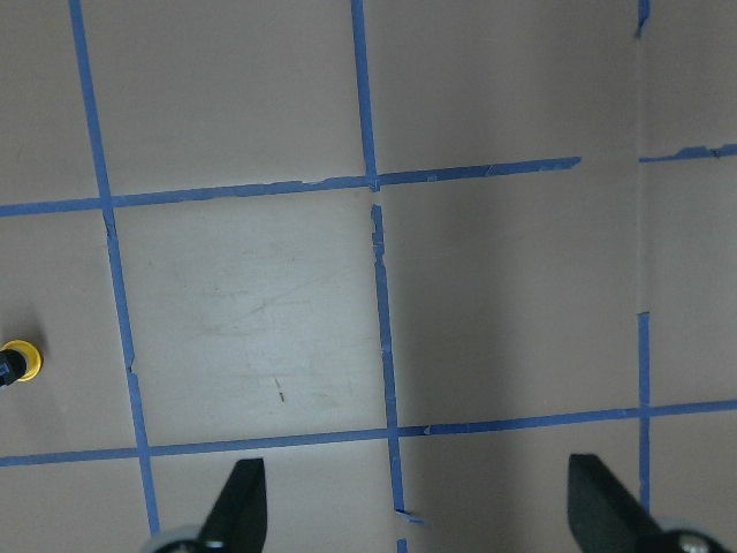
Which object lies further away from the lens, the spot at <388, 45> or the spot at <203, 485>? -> The spot at <203, 485>
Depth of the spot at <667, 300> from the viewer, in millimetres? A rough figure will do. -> 491 mm
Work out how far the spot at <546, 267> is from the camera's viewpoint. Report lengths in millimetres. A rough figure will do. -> 484 mm
